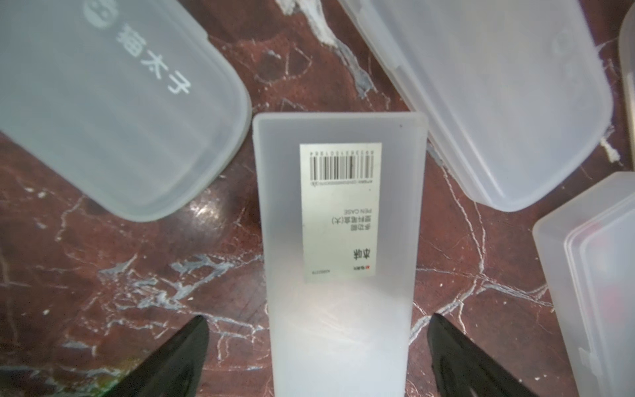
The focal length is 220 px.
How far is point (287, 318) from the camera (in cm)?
10.2
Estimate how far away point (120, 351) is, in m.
0.122
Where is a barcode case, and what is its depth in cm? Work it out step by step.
Location: (338, 343)
Edge pixels: (264, 254), (416, 254)
Apparent size = 416 - 264 = 152 px
True size ≈ 7.1 cm
Depth = focal length · true size / apparent size = 220 · 7.1 / 152 = 10.3 cm
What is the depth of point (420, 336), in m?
0.146
